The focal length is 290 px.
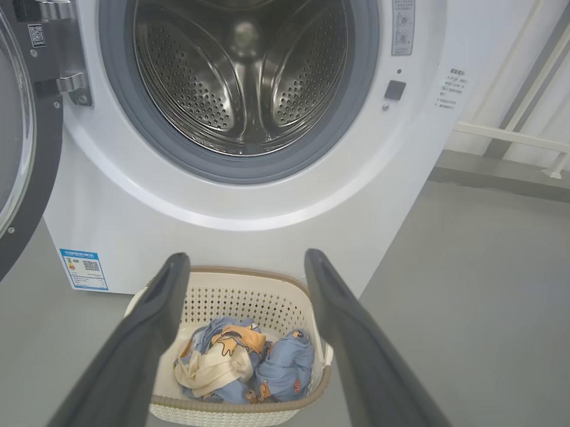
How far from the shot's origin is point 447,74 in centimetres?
36.0

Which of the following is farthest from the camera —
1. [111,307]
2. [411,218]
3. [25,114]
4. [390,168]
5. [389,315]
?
[411,218]

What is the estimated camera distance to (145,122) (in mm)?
360

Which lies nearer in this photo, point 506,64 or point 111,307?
point 111,307

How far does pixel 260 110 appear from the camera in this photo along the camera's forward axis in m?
0.409

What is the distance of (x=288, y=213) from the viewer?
0.476m

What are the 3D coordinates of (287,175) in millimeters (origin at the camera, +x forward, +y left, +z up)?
(438, -3, 56)

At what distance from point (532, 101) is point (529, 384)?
105.0 centimetres

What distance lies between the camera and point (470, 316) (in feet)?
2.345

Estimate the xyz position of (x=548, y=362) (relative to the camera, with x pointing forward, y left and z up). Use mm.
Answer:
(653, -558, -315)

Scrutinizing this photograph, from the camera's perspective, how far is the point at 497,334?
687 mm

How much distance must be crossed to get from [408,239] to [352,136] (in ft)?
1.969

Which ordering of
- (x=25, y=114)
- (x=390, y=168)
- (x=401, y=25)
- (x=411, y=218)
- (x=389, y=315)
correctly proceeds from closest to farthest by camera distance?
(x=25, y=114) < (x=401, y=25) < (x=390, y=168) < (x=389, y=315) < (x=411, y=218)

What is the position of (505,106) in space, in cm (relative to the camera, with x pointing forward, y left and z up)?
(120.3, -86.6, 42.2)

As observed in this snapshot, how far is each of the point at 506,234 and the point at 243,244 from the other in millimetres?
977

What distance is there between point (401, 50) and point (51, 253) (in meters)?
0.748

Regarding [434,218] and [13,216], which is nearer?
[13,216]

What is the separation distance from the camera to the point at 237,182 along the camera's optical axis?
0.437m

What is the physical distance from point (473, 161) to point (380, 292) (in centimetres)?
96.2

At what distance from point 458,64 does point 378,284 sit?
518 mm

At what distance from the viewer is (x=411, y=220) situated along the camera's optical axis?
995 mm

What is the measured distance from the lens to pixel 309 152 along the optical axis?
41.6 cm

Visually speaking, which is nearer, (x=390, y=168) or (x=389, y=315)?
(x=390, y=168)
